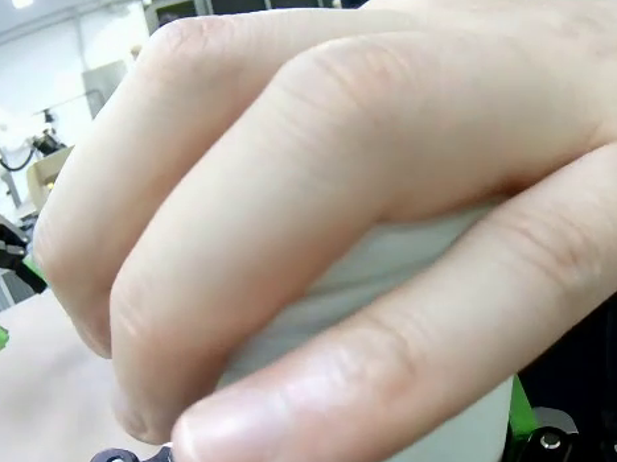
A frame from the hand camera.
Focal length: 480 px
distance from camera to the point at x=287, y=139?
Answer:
Depth: 6 cm.
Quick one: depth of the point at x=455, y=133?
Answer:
The depth is 6 cm.
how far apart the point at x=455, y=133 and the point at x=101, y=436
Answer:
Best guess: 41 cm.
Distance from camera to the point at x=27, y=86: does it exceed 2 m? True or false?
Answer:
True.
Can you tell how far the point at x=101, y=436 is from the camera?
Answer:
Depth: 37 cm.
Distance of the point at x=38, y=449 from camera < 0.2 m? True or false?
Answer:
False.
